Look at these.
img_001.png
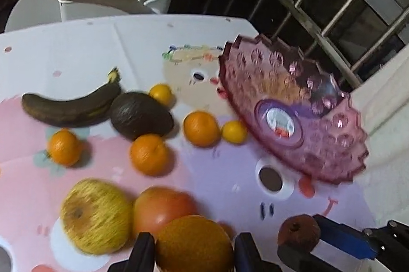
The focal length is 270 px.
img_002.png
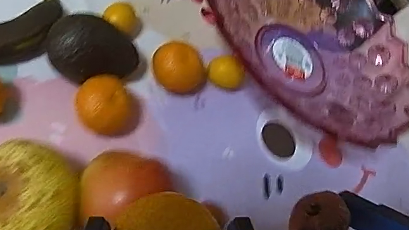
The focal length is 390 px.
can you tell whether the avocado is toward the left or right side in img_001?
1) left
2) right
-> 1)
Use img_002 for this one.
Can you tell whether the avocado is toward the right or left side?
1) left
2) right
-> 1)
